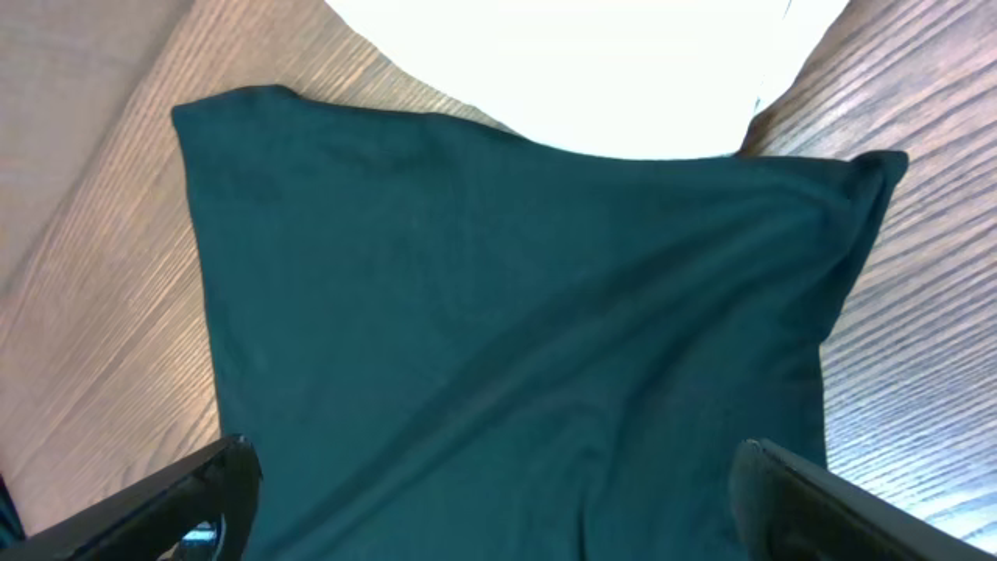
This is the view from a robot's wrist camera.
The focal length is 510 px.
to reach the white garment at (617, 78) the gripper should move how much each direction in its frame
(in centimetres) right 5.0cm, up 6.0cm and forward 15.3cm
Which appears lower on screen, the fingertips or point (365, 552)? point (365, 552)
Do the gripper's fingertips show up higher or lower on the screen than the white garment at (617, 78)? lower
